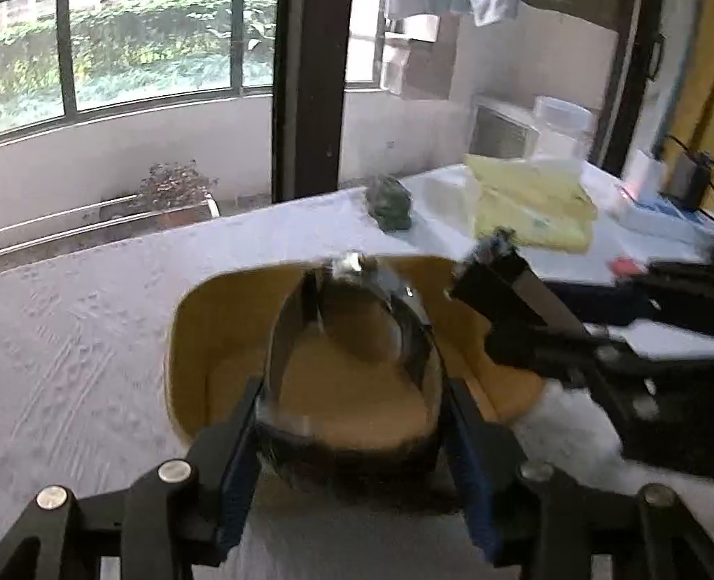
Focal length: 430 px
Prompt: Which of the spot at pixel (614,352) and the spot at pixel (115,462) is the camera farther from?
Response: The spot at pixel (115,462)

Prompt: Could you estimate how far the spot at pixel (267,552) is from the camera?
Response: 0.16 m

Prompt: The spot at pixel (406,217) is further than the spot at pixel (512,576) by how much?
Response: 0.22 m

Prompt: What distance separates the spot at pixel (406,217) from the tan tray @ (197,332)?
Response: 0.23 m

